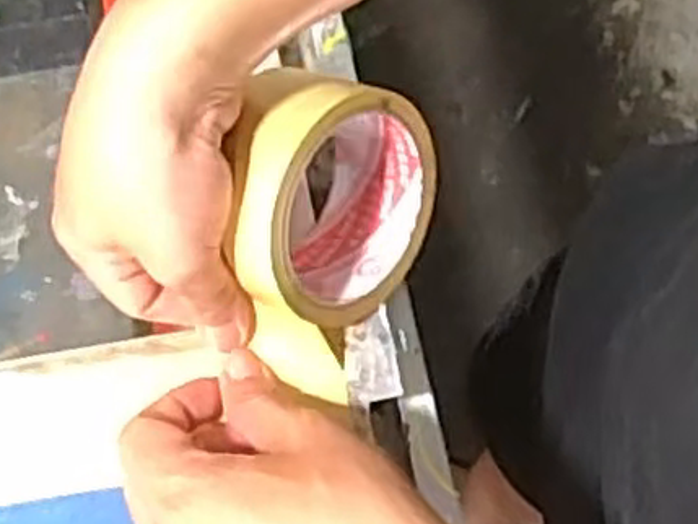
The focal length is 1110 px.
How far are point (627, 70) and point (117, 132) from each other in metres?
1.235

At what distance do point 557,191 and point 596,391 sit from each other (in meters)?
0.922

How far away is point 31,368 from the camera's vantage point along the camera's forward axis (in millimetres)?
450

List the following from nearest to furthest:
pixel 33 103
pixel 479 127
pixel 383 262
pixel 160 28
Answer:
pixel 160 28
pixel 383 262
pixel 33 103
pixel 479 127

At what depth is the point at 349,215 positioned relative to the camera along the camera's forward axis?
48.1cm

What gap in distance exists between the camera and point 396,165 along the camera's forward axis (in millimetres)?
466

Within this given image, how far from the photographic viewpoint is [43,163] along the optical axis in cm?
52.4

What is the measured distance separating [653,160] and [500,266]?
30.06 inches

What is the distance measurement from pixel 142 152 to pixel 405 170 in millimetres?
131

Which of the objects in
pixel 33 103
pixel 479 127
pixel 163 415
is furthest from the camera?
pixel 479 127

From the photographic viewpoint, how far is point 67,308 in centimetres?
51.0

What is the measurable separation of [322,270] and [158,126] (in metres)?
0.132

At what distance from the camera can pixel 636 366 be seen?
44.8cm

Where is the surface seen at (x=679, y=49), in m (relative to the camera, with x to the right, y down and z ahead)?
(0.442, -0.286, 1.512)

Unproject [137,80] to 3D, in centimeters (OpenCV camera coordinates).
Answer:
(-6.9, -5.9, 35.5)

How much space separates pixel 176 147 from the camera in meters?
0.371

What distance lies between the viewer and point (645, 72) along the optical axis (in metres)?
1.499

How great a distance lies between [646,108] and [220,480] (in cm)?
123.0

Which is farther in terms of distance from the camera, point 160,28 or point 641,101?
point 641,101

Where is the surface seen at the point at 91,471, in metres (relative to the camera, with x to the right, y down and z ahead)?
(-0.102, 0.082, 0.442)

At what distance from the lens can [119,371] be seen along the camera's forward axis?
1.480 ft

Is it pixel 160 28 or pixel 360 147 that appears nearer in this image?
pixel 160 28

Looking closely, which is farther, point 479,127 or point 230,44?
point 479,127
